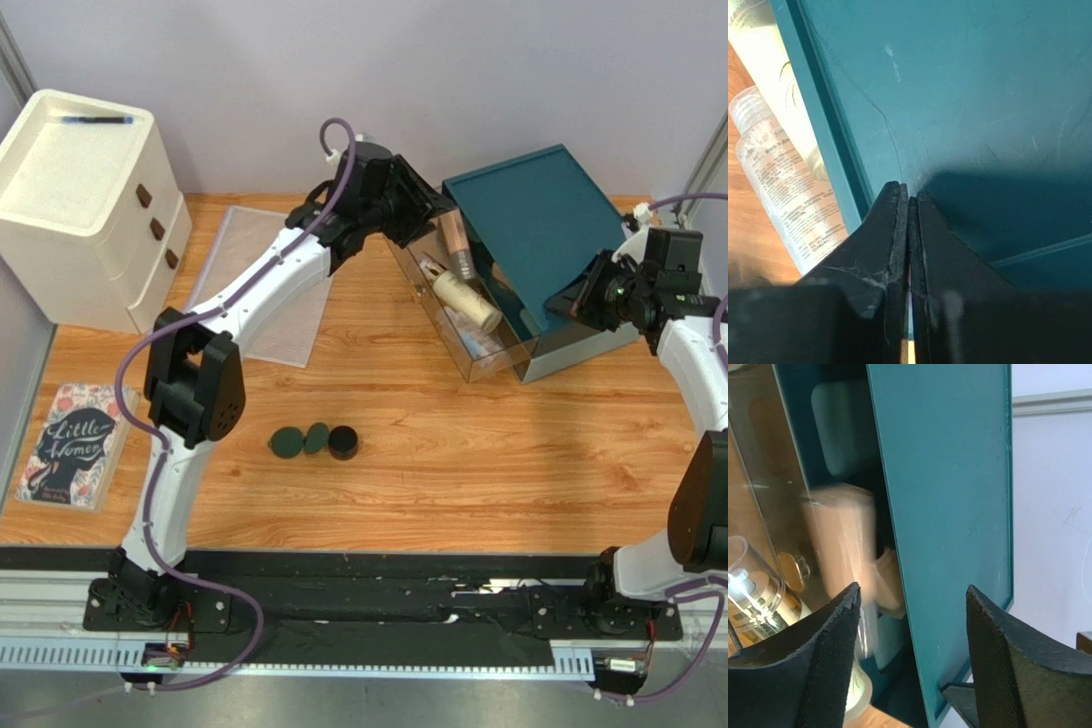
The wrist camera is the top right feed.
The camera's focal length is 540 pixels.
> What is the Euclidean distance between pixel x=755, y=211 and pixel x=780, y=163, in millimetres?
239
> Tell me how far it is between pixel x=941, y=47 and pixel x=868, y=240. Use millimetres.
56
> Judging from the image, how far is pixel x=773, y=150 from pixel x=834, y=121, in millimetres?
92
